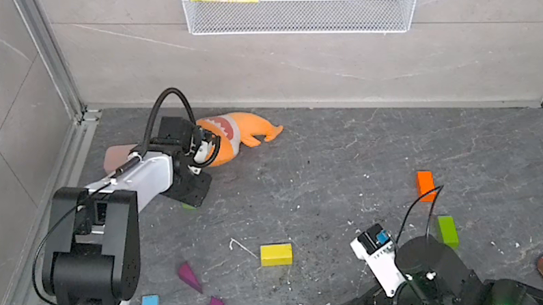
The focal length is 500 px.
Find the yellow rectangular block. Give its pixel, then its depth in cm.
(283, 255), 95.1 cm
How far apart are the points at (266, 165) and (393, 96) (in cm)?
37.8
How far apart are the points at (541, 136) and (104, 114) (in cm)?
105.8
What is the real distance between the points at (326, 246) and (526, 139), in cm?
56.3
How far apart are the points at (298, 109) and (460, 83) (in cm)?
40.5
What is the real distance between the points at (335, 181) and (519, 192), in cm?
39.6
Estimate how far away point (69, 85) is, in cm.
119.5
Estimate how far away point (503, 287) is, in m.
0.568
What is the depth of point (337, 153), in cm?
114.1
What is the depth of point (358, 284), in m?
0.937
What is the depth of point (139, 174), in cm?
66.4
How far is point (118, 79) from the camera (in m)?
1.206
